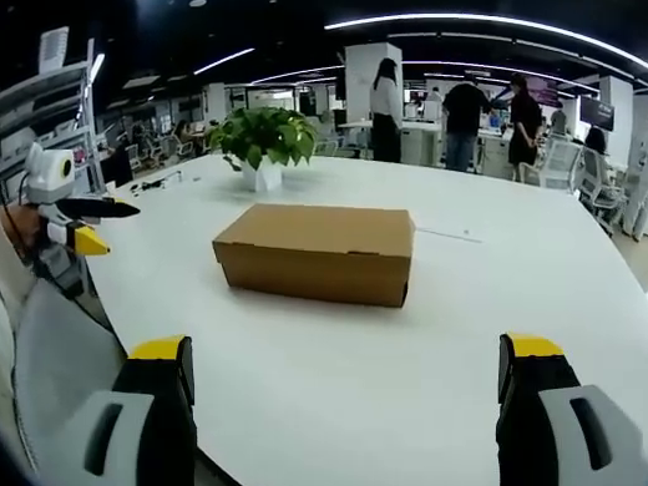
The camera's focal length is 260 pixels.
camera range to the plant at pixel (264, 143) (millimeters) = 770
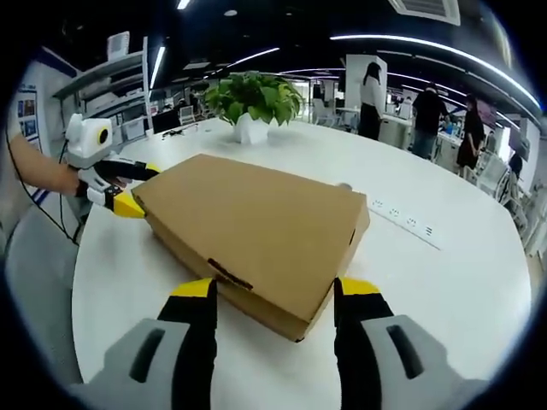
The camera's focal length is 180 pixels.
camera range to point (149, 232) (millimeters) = 271
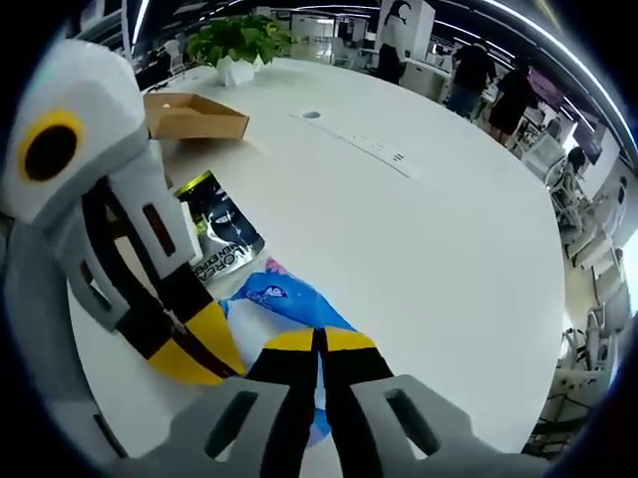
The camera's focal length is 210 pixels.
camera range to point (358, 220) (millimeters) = 243
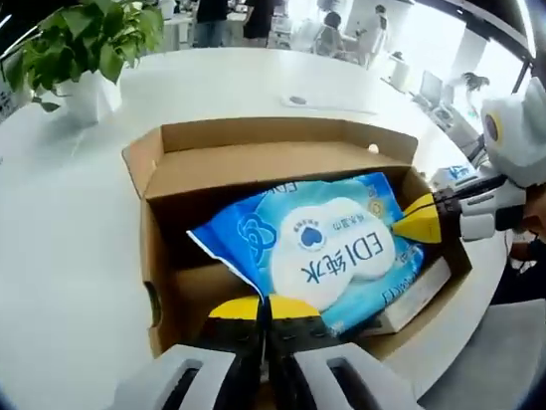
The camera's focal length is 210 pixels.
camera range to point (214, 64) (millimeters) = 561
